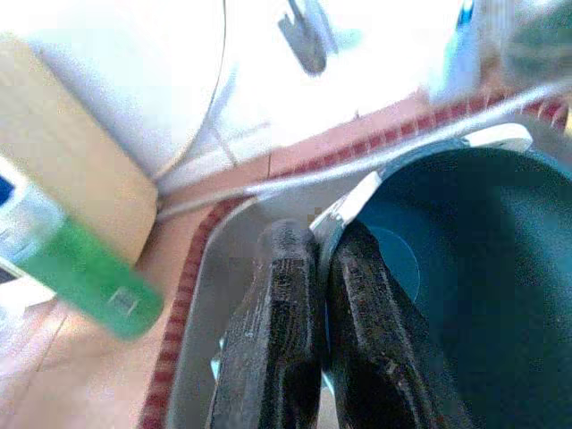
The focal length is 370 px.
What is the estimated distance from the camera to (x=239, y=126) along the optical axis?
18.79 inches

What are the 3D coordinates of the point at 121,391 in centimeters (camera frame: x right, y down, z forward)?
(-14.8, 15.9, 31.7)

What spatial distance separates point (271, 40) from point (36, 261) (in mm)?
320

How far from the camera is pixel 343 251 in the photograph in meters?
0.068

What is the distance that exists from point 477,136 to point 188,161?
480 millimetres

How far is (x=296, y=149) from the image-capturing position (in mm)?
471

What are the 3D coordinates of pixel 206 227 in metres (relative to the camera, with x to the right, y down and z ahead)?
(-0.100, 0.019, 0.443)

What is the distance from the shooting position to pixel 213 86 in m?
0.441

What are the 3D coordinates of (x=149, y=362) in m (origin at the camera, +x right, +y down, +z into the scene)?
(-0.126, 0.137, 0.326)

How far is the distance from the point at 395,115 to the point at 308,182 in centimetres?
13.0

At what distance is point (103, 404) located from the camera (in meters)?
0.316

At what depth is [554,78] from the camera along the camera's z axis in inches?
12.70

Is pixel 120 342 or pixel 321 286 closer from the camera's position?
pixel 321 286

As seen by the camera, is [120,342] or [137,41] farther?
[137,41]

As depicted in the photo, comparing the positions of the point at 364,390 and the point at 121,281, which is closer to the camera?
the point at 364,390

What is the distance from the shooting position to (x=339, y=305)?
0.199 feet

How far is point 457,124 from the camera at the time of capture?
37.0 centimetres

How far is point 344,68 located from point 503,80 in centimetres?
16.9

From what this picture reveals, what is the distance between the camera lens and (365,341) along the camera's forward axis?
0.051 meters

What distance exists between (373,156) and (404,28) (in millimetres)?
146

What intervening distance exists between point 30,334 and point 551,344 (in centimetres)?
54.1

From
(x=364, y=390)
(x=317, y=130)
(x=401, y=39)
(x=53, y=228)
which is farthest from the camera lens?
(x=317, y=130)

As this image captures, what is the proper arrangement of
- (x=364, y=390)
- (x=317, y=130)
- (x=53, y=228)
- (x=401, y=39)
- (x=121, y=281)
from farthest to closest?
(x=317, y=130) → (x=401, y=39) → (x=121, y=281) → (x=53, y=228) → (x=364, y=390)
